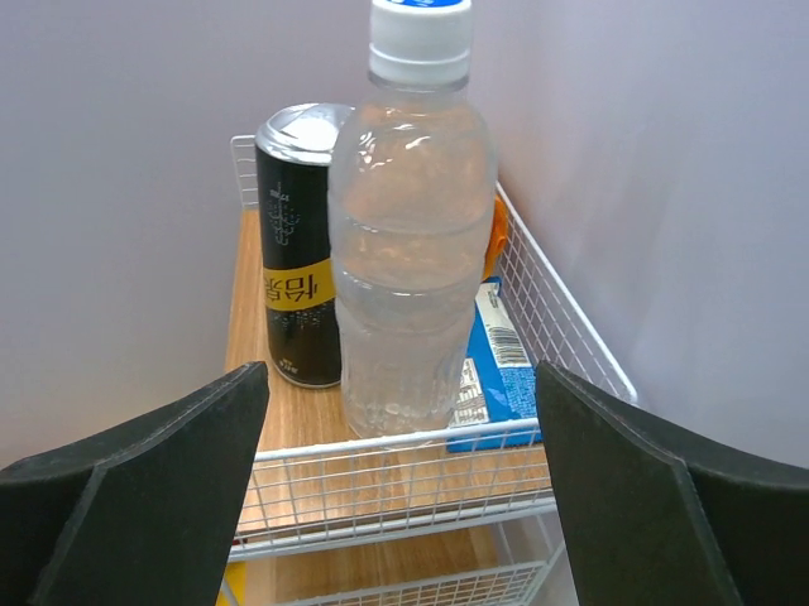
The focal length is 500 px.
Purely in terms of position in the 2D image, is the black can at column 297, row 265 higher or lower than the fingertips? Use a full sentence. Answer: In the 2D image, the black can at column 297, row 265 appears higher than the fingertips.
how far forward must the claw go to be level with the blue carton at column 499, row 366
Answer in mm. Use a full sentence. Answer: In the gripper's forward direction, the gap from the tips to the blue carton at column 499, row 366 measures 85 mm.
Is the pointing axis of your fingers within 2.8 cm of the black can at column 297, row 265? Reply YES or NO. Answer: NO
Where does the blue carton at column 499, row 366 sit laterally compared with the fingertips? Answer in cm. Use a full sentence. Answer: The sideways correction needed to align the end effector with the blue carton at column 499, row 366 is 5.8 cm right.
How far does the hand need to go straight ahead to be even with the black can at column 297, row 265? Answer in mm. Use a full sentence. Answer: The along-axis distance from the fingertips to the black can at column 297, row 265 works out to 85 mm.
